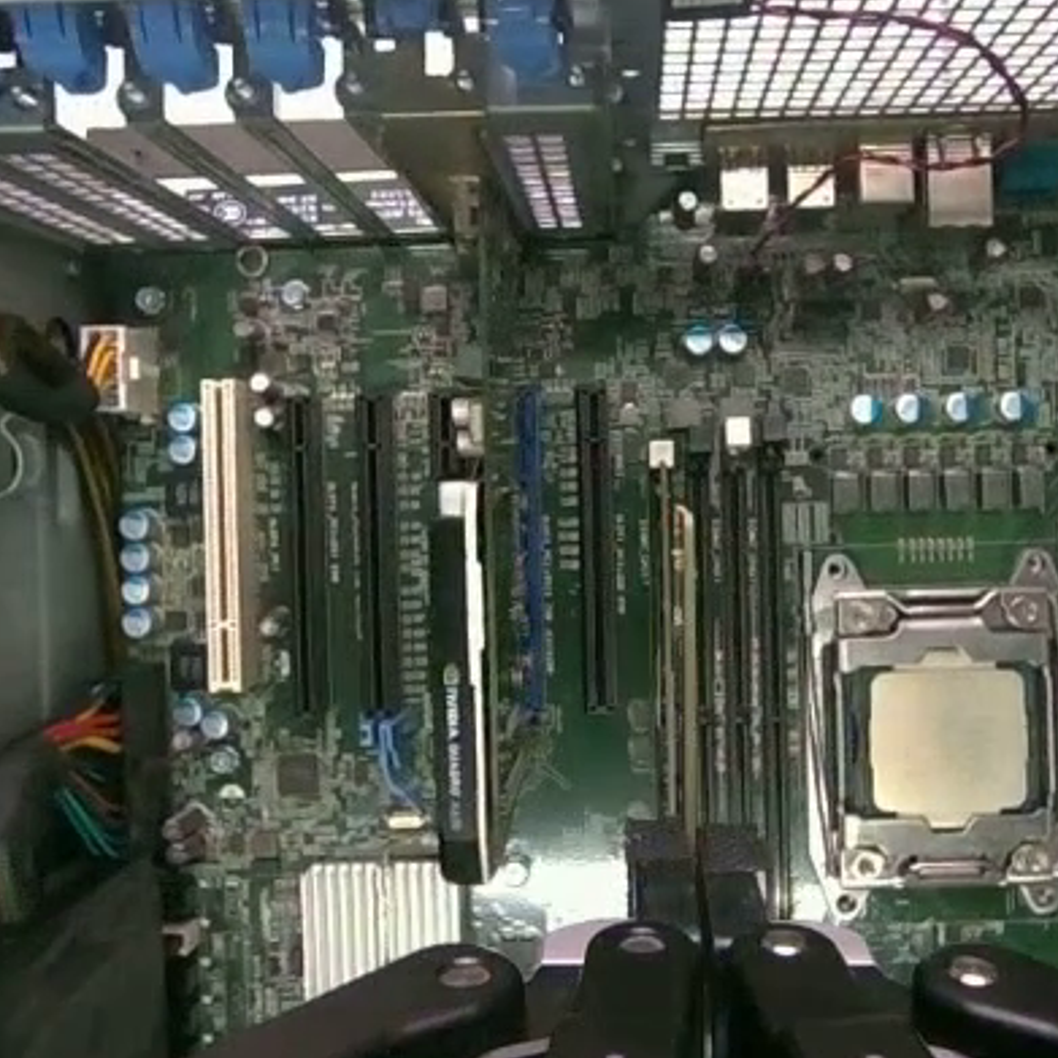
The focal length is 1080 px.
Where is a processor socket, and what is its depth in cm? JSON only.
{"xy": [943, 721], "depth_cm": 29.5}
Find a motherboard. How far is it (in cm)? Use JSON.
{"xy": [818, 531], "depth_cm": 30.3}
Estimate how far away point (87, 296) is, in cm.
30.0
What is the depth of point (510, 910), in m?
0.302
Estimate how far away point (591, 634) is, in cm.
29.6
